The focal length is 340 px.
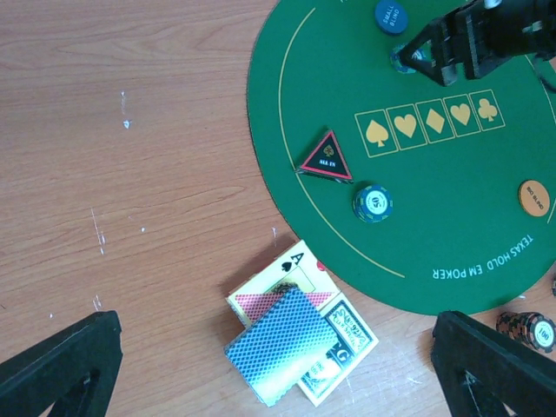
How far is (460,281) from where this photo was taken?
1.308ft

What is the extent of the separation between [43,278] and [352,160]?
32.8cm

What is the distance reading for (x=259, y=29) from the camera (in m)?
0.392

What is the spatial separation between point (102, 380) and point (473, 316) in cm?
42.5

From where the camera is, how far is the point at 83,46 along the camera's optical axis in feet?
1.106

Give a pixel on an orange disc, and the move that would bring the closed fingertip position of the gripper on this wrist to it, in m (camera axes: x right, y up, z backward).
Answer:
(534, 196), offset (0.346, 0.052, -0.353)

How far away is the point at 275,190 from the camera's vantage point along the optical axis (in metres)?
0.361

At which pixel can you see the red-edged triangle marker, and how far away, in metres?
[329, 158], 0.372 metres

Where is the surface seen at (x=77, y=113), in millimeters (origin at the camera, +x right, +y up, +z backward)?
(-190, 93, -324)

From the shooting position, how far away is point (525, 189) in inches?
17.58

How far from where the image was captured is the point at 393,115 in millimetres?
418

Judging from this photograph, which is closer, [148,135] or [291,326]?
[291,326]

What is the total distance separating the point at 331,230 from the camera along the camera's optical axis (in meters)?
0.368

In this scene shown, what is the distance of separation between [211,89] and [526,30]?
0.295 meters

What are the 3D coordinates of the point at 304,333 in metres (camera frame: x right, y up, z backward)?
(0.027, -0.110, -0.304)

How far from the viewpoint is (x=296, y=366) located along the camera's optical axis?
299 mm

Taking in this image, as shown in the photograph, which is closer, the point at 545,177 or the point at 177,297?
the point at 177,297

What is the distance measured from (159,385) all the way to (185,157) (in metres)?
0.214
